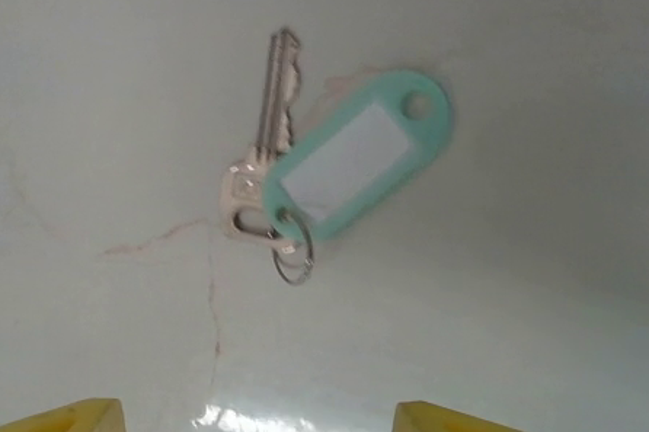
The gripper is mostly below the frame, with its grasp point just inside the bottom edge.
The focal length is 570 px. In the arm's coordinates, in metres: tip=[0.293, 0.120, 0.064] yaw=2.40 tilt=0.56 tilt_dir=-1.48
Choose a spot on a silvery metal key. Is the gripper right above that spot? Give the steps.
Silvery metal key: pixel (245, 221)
Going straight down, the gripper lands at: (345, 340)
Gap right in the image ≈ -0.027 m
Gap up in the image ≈ 0.028 m
Image right, in the arm's axes = (cos(yaw), sin(yaw)) = (cos(2.40), sin(2.40)) = (-0.737, 0.675)
Image up, in the arm's axes = (-sin(yaw), cos(yaw)) = (-0.675, -0.737)
Move = gap right * image right + gap up * image up = -0.027 * (-0.737, 0.675) + 0.028 * (-0.675, -0.737) = (0.001, -0.039) m
Goal = tip + move = (0.293, 0.120) + (0.001, -0.039) = (0.294, 0.081) m
Length of the move = sqrt(0.001^2 + (-0.039)^2) = 0.039 m
Lined up (within 0.02 m)? 0.039 >= 0.02, so no
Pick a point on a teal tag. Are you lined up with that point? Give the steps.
Teal tag: pixel (387, 131)
Going straight down, the gripper lands at: (345, 340)
Gap right in the image ≈ 0.010 m
Gap up in the image ≈ 0.050 m
Image right, in the arm's axes = (cos(yaw), sin(yaw)) = (cos(2.40), sin(2.40)) = (-0.737, 0.675)
Image up, in the arm's axes = (-sin(yaw), cos(yaw)) = (-0.675, -0.737)
Move = gap right * image right + gap up * image up = 0.010 * (-0.737, 0.675) + 0.050 * (-0.675, -0.737) = (-0.041, -0.030) m
Goal = tip + move = (0.293, 0.120) + (-0.041, -0.030) = (0.252, 0.090) m
Length of the move = sqrt((-0.041)^2 + (-0.030)^2) = 0.051 m
Lined up (within 0.02 m)? 0.051 >= 0.02, so no
